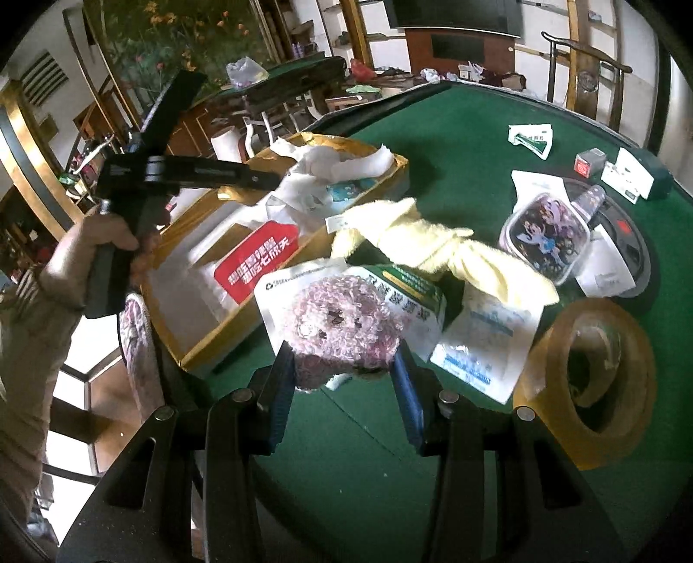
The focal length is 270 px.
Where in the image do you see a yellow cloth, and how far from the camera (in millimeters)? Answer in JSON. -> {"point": [433, 247], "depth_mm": 180}
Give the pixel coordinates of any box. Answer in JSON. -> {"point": [299, 256]}
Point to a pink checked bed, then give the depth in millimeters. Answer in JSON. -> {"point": null, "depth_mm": null}
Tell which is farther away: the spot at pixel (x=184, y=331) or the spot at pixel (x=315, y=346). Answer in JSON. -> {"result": "spot at pixel (x=184, y=331)"}
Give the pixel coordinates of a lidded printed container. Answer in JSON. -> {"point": [546, 234]}
